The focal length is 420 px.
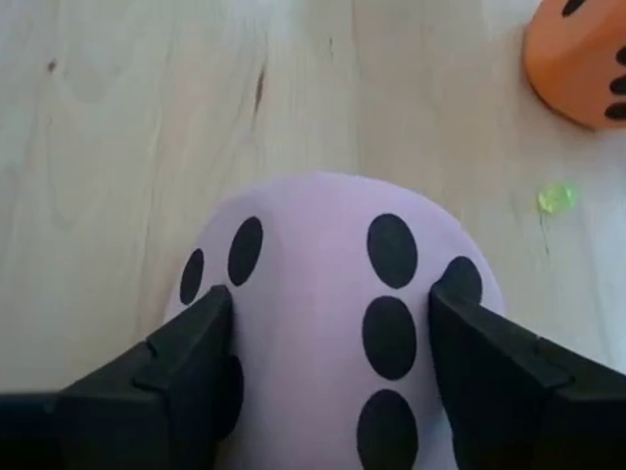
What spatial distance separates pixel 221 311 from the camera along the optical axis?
89 mm

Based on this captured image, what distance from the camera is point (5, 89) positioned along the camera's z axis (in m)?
0.155

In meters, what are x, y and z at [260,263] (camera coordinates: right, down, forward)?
(-0.012, 0.006, 0.098)

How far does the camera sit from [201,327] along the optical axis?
8.0cm

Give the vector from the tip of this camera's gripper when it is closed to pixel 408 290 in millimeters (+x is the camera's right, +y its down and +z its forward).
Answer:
(17, -5, -10)

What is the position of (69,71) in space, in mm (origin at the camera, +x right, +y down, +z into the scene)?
(-99, -66, 166)

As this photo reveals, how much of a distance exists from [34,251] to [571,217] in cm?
26.1

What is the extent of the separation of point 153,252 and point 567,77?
24.4 centimetres

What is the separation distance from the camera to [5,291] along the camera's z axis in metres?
0.139

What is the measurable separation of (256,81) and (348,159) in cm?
5.6

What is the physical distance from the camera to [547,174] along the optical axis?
9.58 inches

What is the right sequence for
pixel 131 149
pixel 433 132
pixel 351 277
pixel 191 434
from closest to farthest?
pixel 191 434 → pixel 351 277 → pixel 131 149 → pixel 433 132

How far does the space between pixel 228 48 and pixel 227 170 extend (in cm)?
6.1

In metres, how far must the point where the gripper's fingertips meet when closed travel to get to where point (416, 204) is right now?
0.034

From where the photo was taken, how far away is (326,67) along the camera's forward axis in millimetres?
210

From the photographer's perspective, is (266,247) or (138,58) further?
(138,58)

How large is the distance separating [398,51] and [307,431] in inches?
8.12

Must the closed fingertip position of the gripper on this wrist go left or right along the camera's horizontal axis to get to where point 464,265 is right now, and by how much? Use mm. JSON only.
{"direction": "right", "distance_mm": 34}

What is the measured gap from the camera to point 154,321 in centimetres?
15.3

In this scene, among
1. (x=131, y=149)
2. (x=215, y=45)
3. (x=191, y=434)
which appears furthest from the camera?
(x=215, y=45)

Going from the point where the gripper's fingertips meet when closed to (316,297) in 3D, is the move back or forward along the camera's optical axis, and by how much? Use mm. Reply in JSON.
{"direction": "back", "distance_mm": 21}

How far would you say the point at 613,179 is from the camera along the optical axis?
0.859ft

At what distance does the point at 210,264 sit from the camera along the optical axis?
0.381ft

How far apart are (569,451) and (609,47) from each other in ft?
0.806

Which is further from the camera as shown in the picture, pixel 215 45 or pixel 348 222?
pixel 215 45

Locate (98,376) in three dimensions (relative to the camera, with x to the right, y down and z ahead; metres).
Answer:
(-0.032, 0.021, 0.062)

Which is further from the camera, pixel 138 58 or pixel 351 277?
pixel 138 58
